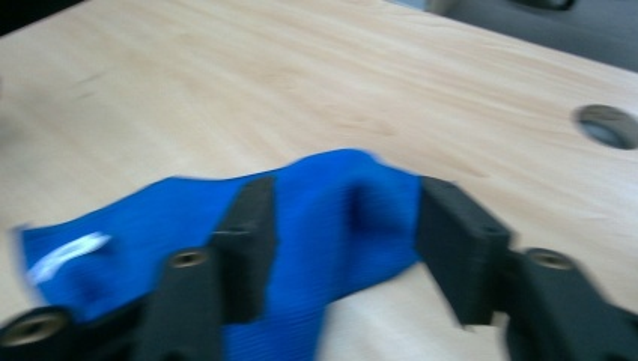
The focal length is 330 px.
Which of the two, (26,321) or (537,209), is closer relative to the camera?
(26,321)

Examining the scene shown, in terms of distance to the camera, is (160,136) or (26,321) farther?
(160,136)

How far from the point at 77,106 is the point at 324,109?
21.6 cm

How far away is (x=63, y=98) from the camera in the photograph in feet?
0.95

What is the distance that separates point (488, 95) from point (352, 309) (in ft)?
0.70

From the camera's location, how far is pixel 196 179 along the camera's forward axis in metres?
0.23

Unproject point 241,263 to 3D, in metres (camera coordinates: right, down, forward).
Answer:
(-0.017, 0.019, 0.072)

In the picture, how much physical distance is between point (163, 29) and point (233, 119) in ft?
0.58

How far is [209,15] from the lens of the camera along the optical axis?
37.0 cm

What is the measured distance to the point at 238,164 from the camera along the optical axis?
23.8cm

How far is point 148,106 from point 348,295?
0.23 m

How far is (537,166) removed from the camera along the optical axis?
23.0cm

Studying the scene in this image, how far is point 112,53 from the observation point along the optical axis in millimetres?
330

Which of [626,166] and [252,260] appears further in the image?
[626,166]

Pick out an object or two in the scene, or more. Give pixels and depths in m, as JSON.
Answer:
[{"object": "white label", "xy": [69, 251], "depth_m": 0.187}, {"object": "blue cloth", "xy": [331, 218], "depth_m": 0.187}]

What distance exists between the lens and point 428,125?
256mm

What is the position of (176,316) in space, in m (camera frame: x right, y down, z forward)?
(-0.023, 0.022, 0.052)

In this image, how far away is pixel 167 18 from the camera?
1.205 feet
